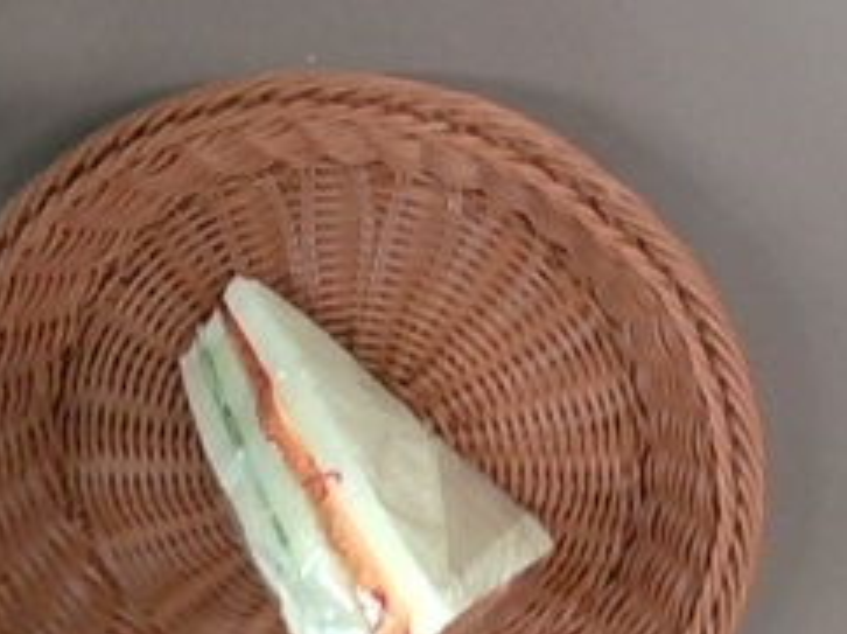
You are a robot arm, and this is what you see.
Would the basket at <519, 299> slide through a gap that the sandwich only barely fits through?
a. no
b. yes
a
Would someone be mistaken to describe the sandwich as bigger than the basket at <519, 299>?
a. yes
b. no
a
